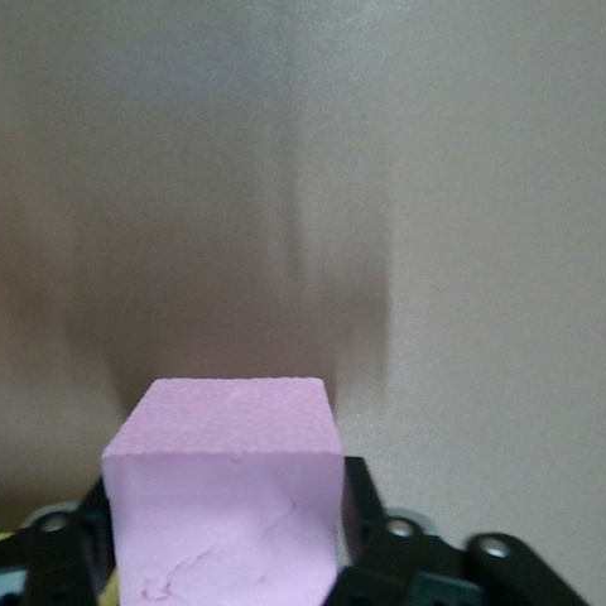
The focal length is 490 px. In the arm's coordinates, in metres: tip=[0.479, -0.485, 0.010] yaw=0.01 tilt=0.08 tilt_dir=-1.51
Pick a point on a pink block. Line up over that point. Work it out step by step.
Pink block: at (224, 494)
Going straight down, the gripper lands at: (240, 493)
Offset right in the image ≈ -0.001 m
Offset up in the image ≈ 0.024 m
Image right, in the arm's axes = (cos(yaw), sin(yaw)) = (cos(0.01), sin(0.01)) = (1.000, 0.010)
Image up, in the arm's axes = (-sin(yaw), cos(yaw)) = (-0.010, 1.000)
Move = offset right × image right + offset up × image up = -0.001 × (1.000, 0.010) + 0.024 × (-0.010, 1.000) = (-0.001, 0.024) m
Goal = tip + move = (0.479, -0.485) + (-0.001, 0.024) = (0.478, -0.461) m
Length of the move = √((-0.001)² + 0.024²) = 0.024 m
Lined up to begin with (within 0.02 m)? 0.024 ≥ 0.02, so no
